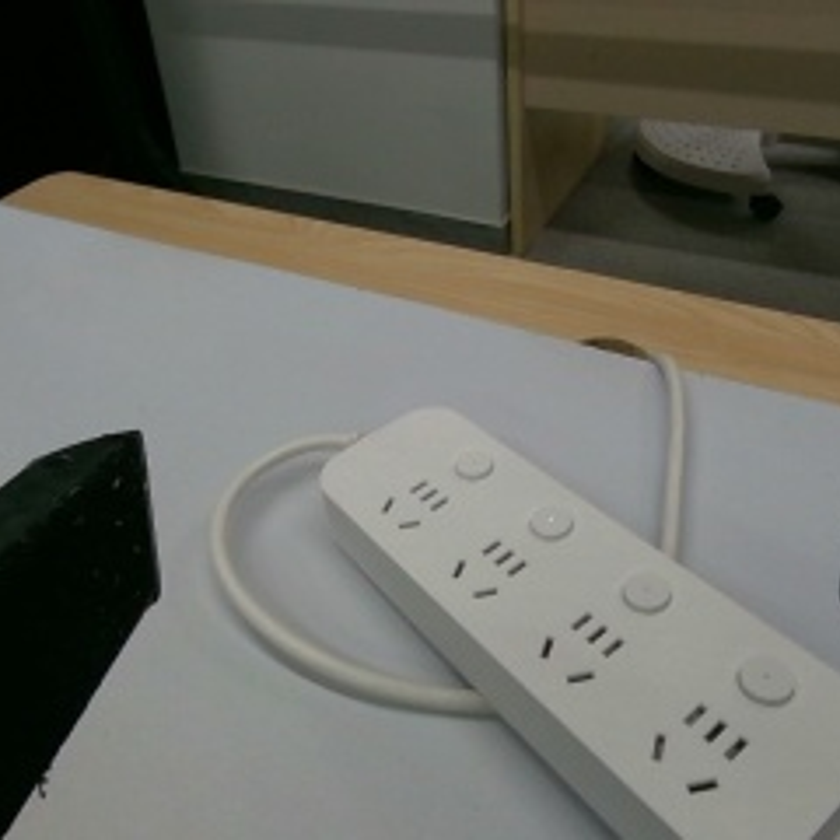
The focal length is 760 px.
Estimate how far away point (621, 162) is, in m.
2.05
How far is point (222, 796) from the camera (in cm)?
24.1
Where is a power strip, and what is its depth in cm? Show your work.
Position in the image: (596, 614)
Edge pixels: (519, 733), (648, 542)
Apparent size = √((648 - 519)² + (733 - 542)²) = 230 px
Physical size ≈ 7.4 cm
Depth = focal length × physical size / apparent size = 760 × 7.4 / 230 = 24.5 cm
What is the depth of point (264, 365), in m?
0.41
